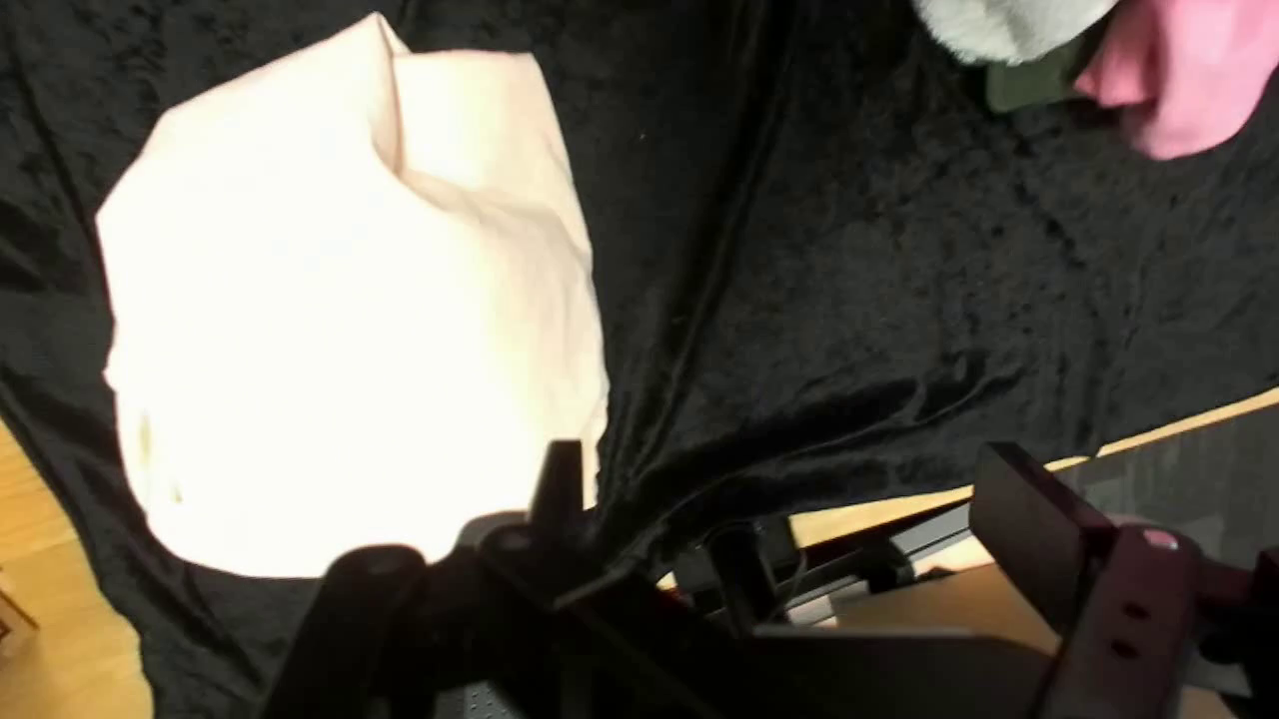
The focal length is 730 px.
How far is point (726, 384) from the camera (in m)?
0.404
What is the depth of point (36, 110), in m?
0.310
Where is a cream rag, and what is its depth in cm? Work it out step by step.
Pixel: (340, 329)
Endpoints: (114, 330), (590, 259)
Apparent size = sqrt((590 - 114)^2 + (330 - 259)^2) = 481 px
True size ≈ 20.8 cm
Distance = focal length * true size / apparent size = 730 * 20.8 / 481 = 31.6 cm
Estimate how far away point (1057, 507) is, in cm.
12.8
